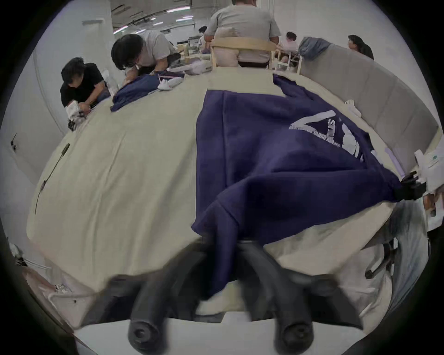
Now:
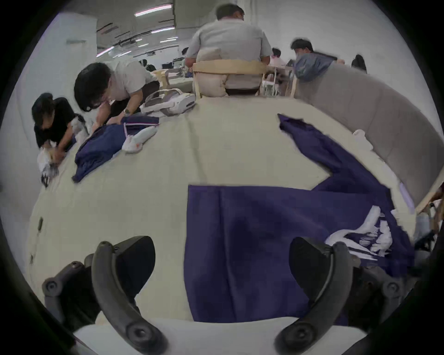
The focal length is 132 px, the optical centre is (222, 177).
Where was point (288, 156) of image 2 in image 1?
[276, 95]
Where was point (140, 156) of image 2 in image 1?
[171, 93]
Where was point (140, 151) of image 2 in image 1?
[171, 90]
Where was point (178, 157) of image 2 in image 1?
[201, 89]
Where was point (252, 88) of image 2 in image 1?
[261, 62]
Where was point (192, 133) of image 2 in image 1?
[210, 81]
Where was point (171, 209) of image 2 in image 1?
[195, 105]
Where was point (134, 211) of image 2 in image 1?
[170, 108]
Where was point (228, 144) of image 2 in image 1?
[234, 86]
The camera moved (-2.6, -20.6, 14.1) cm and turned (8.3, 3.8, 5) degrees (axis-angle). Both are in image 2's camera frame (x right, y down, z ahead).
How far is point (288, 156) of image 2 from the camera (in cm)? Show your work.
In image 1: (276, 95)
Lens distortion: too large to triangulate
Depth by eye: about 31.2 cm
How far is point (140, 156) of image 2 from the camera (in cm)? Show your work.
In image 1: (171, 93)
Lens distortion: too large to triangulate
Depth by eye: about 32.2 cm
